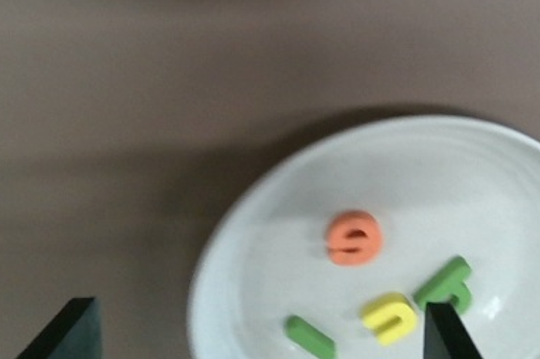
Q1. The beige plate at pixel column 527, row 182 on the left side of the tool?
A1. No

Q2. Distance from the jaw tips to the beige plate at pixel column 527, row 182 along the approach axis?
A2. 3.6 inches

